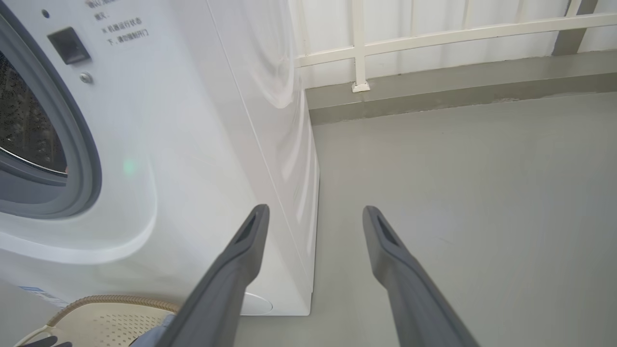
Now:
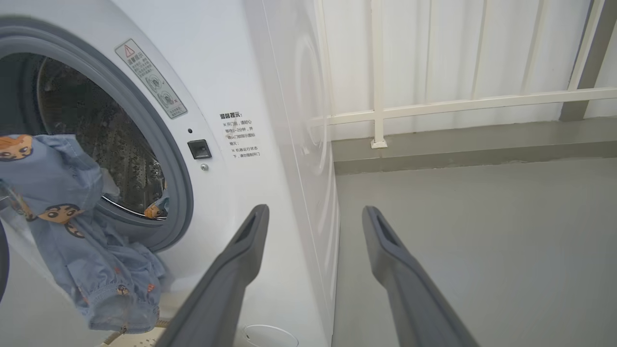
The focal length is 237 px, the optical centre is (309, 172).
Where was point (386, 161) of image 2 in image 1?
[368, 106]
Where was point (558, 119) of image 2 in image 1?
[551, 54]
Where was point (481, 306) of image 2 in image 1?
[474, 251]
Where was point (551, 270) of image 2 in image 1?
[547, 208]
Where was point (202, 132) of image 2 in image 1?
[64, 14]
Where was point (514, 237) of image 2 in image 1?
[507, 177]
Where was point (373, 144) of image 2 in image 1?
[354, 88]
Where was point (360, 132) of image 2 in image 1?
[340, 77]
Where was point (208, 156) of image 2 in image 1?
[85, 57]
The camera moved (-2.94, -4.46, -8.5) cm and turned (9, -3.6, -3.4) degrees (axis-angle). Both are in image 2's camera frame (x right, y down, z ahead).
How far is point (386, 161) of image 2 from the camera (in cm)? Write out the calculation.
In image 1: (368, 106)
Lens distortion: small
With the camera's turn undone = (368, 106) rotated by (-9, 3.6, 3.4) degrees = (385, 148)
Disparity in y = 148 − 161 = -13 px
Pixels from centre = 148 − 172 = -24 px
Depth = (focal length × move down − pixels from centre × move ahead) / disparity = (237 × (-4.46) − (-24) × (-8.5)) / (-13) = (-1057.02 − 204) / (-13) = -1261.02 / (-13) = 97.0 cm
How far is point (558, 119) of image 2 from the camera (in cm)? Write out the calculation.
In image 1: (551, 54)
Lens distortion: too large to triangulate
Estimated depth ≈ 94.0 cm
